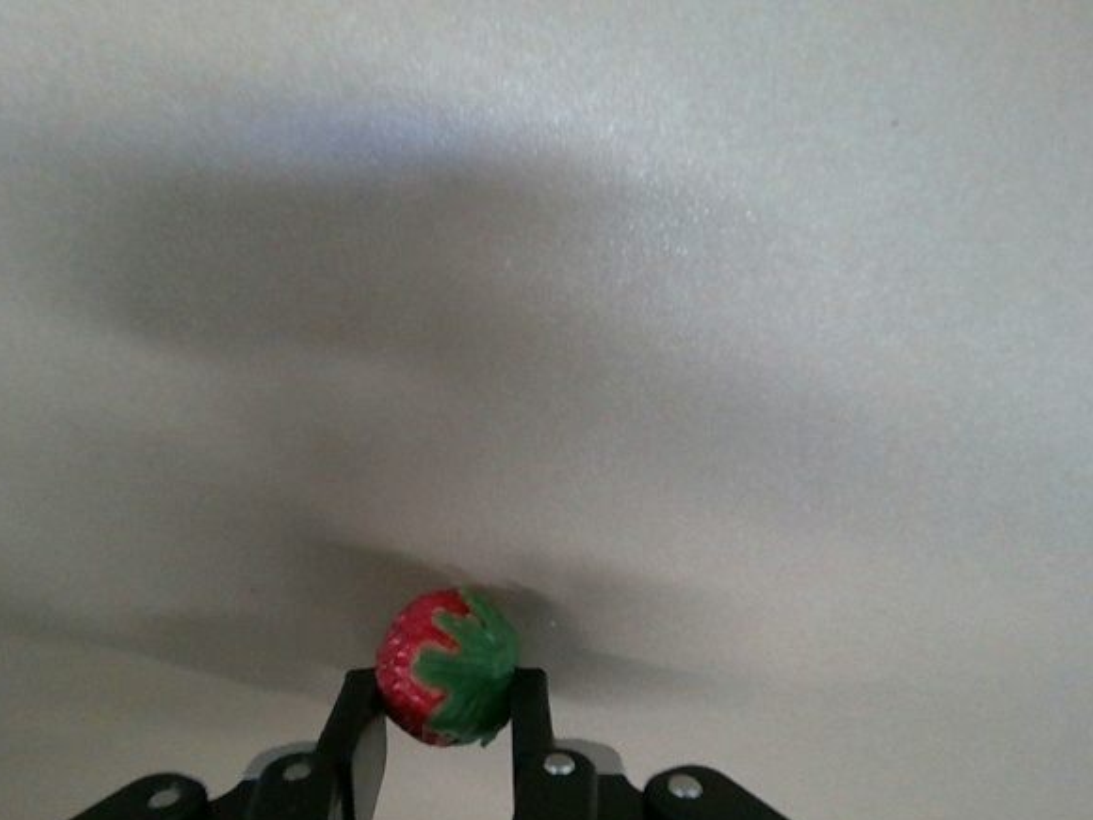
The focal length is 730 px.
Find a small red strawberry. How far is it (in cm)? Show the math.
Position in the image: (447, 655)
Edges: (432, 744), (459, 588)
Size in the image = √((459 − 432)² + (744 − 588)²) = 158 px
Real size ≈ 3.0 cm
Depth = focal length × real size ÷ size in the image = 730 × 3.0 ÷ 158 = 13.9 cm
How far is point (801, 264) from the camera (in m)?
0.132
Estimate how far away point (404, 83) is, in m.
0.122
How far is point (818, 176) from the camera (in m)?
0.127
